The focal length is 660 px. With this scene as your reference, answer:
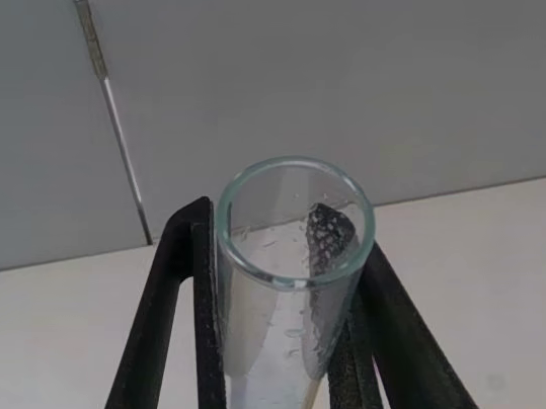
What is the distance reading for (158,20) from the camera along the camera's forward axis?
10.99 inches

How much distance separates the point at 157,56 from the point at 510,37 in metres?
0.174

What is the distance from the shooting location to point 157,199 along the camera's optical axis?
38.6 cm

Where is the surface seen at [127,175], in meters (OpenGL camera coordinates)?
(-0.082, 0.016, -0.363)

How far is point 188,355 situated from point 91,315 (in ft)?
0.227

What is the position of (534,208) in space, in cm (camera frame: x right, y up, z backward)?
(17.2, -0.3, -45.0)

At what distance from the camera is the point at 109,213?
1.271 feet

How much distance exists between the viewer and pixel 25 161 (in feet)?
1.092

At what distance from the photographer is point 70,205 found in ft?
1.225

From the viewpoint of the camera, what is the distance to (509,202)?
17.80 inches

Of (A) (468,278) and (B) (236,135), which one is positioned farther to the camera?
(A) (468,278)

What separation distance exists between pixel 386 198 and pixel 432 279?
0.062 m

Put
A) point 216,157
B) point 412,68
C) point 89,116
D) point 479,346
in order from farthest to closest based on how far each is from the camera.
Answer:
point 479,346
point 216,157
point 412,68
point 89,116

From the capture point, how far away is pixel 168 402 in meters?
0.370

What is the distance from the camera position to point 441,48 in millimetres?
334

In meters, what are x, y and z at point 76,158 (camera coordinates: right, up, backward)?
(-0.104, 0.024, -0.340)

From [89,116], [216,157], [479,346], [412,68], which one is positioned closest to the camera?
[89,116]

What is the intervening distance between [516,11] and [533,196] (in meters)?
0.167

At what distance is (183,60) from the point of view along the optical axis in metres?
0.301

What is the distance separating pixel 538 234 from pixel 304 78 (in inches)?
8.16

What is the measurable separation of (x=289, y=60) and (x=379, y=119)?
3.02 inches

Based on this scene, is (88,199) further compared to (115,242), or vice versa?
(115,242)

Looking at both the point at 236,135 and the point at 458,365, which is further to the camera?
the point at 458,365
